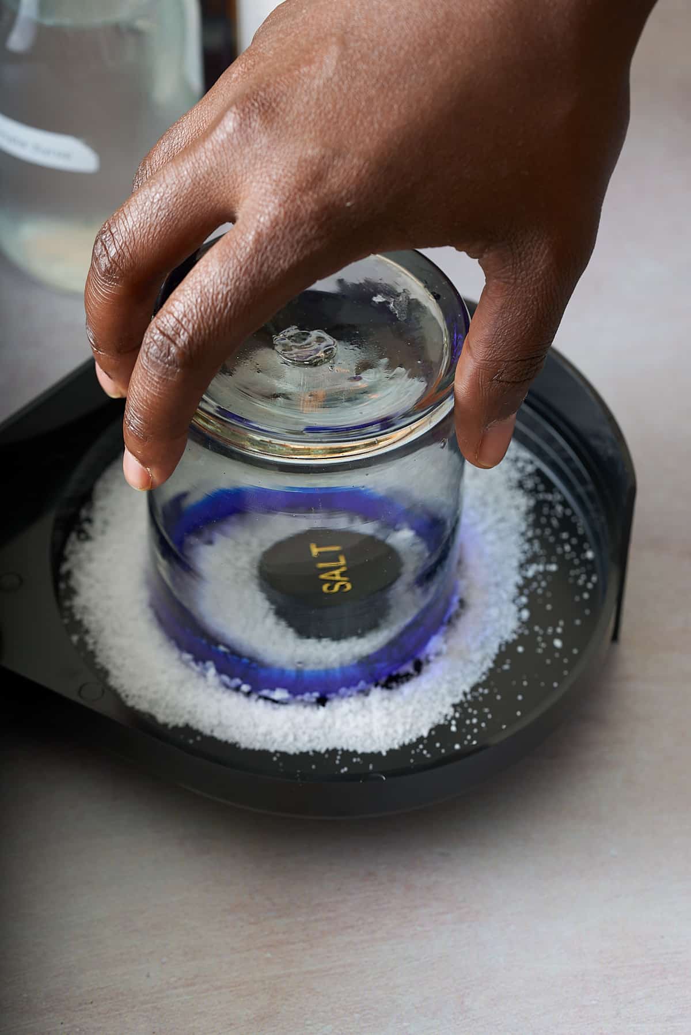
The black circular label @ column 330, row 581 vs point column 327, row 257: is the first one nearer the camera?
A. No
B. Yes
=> A.
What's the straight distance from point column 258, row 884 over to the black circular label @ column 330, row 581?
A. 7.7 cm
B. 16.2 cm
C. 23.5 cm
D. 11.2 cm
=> A.
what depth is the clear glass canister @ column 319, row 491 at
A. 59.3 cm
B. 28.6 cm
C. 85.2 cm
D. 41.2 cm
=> D.
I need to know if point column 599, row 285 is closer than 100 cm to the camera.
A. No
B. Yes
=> B.
